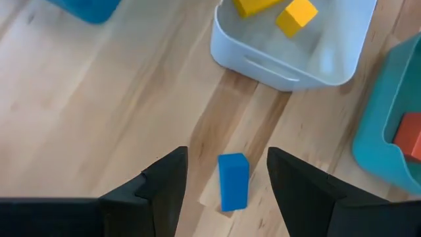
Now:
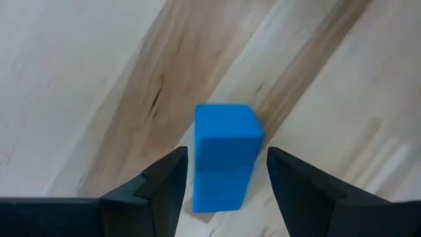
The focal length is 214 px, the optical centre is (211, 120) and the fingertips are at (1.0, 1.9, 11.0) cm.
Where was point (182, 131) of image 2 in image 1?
[213, 169]
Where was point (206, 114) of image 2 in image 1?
[223, 158]
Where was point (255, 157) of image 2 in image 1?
[248, 179]
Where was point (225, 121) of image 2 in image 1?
[233, 160]
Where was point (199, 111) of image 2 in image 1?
[219, 158]
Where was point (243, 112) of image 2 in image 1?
[239, 156]
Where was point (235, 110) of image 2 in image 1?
[236, 155]
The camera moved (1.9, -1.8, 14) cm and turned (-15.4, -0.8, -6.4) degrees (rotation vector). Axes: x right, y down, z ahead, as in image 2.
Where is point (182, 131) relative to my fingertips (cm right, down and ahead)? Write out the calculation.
Same point in image 1: (213, 169)
Lens distortion: small
Corrected for the turn = (213, 169) rotated by (15.4, 0.8, 6.4) degrees = (214, 111)
Disparity in x = 214 - 182 = 32 px
Pixels from centre = 214 - 211 = 3 px
Depth = (focal length · move right - pixels from centre · move ahead) / disparity = (214 · 1.9 - 3 · 14) / 32 = (406.6 - 42) / 32 = 364.6 / 32 = 11.4 cm
Right of the camera = (x - centre x) · depth / focal length = (182 - 211) · 11.4 / 214 = -1.5 cm
Down from the camera = (y - centre y) · depth / focal length = (131 - 120) · 11.4 / 214 = 0.6 cm
Offset = (right, down, depth) - fingertips = (-1.5, 0.6, 11.4) - (1.0, 1.9, 11.0) = (-2.5, -1.3, 0.4) cm
Would the fingertips close on that exact spot? maybe
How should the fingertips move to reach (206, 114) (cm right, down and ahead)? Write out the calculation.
Same point in image 1: (223, 158)
Lens distortion: small, but the point shifts too little to triangulate reliably
Depth ≈ 10.8 cm
Right of the camera = (x - centre x) · depth / focal length = (206 - 211) · 10.8 / 214 = -0.3 cm
Down from the camera = (y - centre y) · depth / focal length = (114 - 120) · 10.8 / 214 = -0.3 cm
Offset = (right, down, depth) - fingertips = (-0.3, -0.3, 10.8) - (1.0, 1.9, 11.0) = (-1.3, -2.2, -0.2) cm
Would the fingertips close on that exact spot? no
